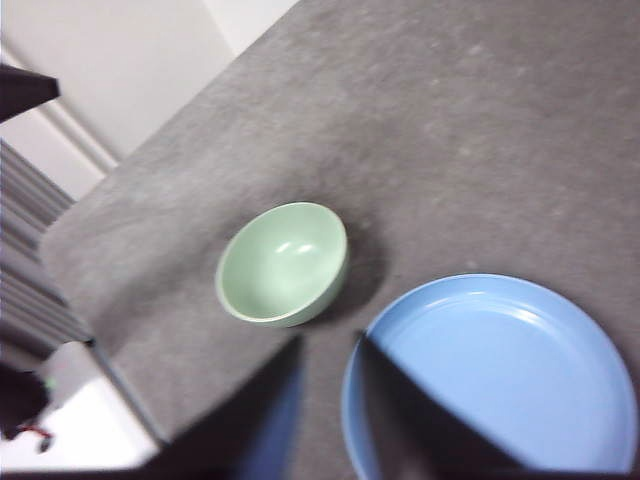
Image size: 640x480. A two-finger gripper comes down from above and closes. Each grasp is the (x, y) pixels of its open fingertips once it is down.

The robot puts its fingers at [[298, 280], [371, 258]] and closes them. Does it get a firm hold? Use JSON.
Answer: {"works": true}

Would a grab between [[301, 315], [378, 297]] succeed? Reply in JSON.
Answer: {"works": false, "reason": "slips"}

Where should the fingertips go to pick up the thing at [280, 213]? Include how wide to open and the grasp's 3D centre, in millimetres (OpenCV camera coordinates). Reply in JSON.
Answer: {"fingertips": [[297, 266], [350, 223]], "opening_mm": 70, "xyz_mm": [-4, 6, 461]}

